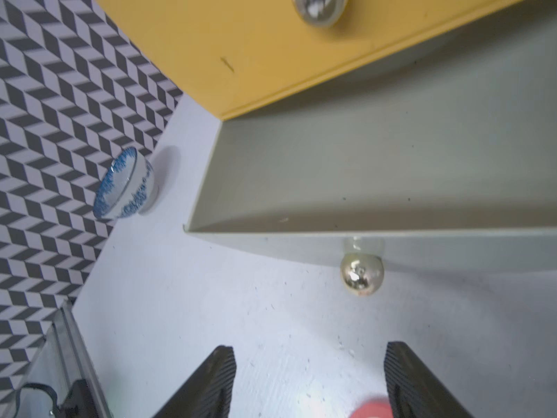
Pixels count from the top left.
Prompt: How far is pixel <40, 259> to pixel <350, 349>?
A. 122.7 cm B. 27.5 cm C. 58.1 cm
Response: C

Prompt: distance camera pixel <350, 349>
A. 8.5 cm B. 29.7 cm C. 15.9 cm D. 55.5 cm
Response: C

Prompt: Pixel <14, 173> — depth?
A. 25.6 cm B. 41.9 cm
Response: B

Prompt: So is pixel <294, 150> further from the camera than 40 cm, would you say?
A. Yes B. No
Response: B

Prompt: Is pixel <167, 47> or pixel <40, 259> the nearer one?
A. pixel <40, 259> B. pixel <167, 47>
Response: B

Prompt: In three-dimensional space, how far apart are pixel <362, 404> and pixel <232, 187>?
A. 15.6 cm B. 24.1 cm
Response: A

